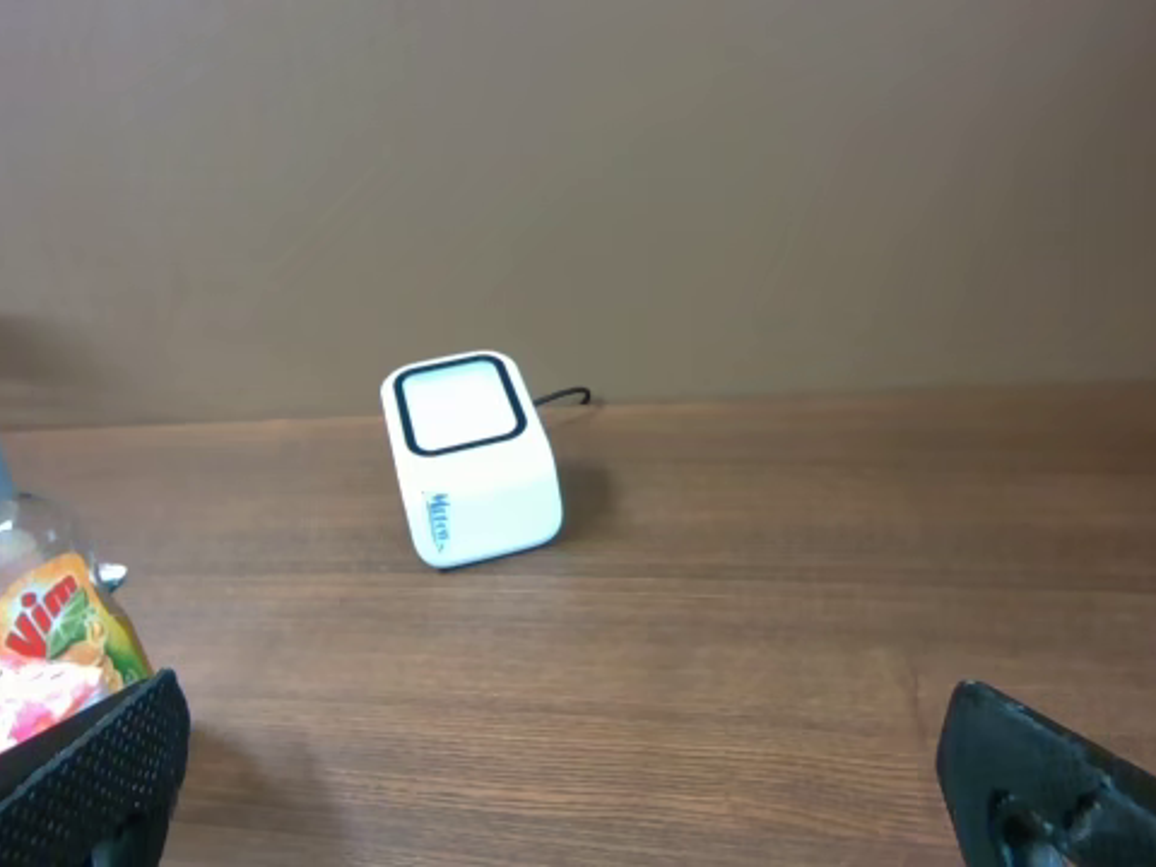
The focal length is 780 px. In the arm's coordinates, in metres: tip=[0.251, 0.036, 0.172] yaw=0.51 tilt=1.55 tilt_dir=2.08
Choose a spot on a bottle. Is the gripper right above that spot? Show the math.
Bottle: pixel (20, 591)
Going straight down, the gripper lands: below the picture
Error right in the picture ~ -0.211 m
Error up in the picture ~ 0.162 m
Picture right, in the arm's axes = (cos(yaw), sin(yaw)) = (cos(0.51), sin(0.51)) = (0.873, 0.488)
Picture up, in the arm's axes = (-sin(yaw), cos(yaw)) = (-0.488, 0.873)
Move = error right * picture right + error up * picture up = -0.211 * (0.873, 0.488) + 0.162 * (-0.488, 0.873) = (-0.263, 0.038) m
Target = tip + move = (0.251, 0.036) + (-0.263, 0.038) = (-0.012, 0.074) m
Distance to move = sqrt((-0.263)**2 + 0.038**2) = 0.266 m
Lined up (within 0.02 m)? 0.266 >= 0.02, so no
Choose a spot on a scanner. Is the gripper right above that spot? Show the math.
Scanner: pixel (470, 458)
Going straight down, the gripper lands: below the picture
Error right in the picture ~ -0.067 m
Error up in the picture ~ 0.324 m
Picture right, in the arm's axes = (cos(yaw), sin(yaw)) = (cos(0.51), sin(0.51)) = (0.873, 0.488)
Picture up, in the arm's axes = (-sin(yaw), cos(yaw)) = (-0.488, 0.873)
Move = error right * picture right + error up * picture up = -0.067 * (0.873, 0.488) + 0.324 * (-0.488, 0.873) = (-0.217, 0.250) m
Target = tip + move = (0.251, 0.036) + (-0.217, 0.250) = (0.034, 0.286) m
Distance to move = sqrt((-0.217)**2 + 0.250**2) = 0.331 m
Lined up (within 0.02 m)? 0.331 >= 0.02, so no
